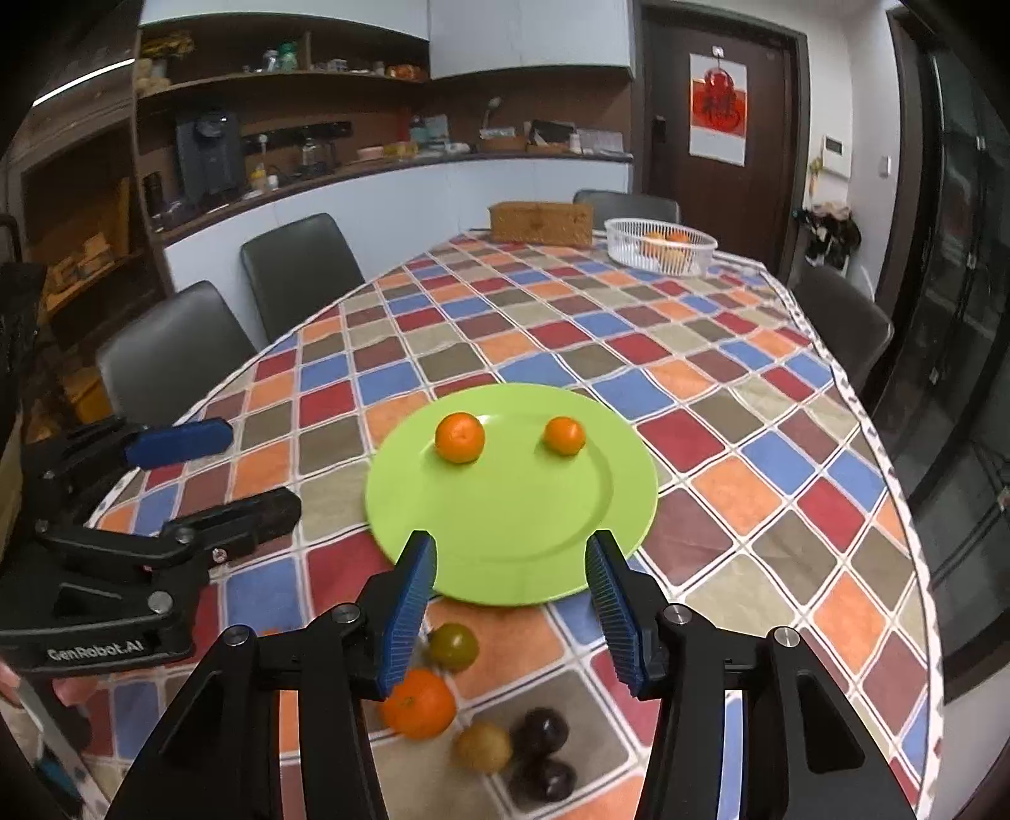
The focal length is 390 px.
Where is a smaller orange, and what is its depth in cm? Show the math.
Pixel: (564, 436)
Endpoints: (545, 427), (585, 446)
Span in the image = √((585 - 545)² + (446 - 427)²) = 44 px
Actual span ≈ 3.6 cm
Distance from the camera = focal length × actual span / span in the image = 390 × 3.6 / 44 = 31.9 cm
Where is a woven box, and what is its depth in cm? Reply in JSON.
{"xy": [541, 222], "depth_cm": 84.1}
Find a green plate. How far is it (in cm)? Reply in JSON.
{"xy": [506, 535], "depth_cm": 26.2}
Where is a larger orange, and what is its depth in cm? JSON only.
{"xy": [460, 436], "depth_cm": 30.4}
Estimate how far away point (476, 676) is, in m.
0.191
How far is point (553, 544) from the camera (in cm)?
25.4
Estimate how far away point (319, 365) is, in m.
0.466
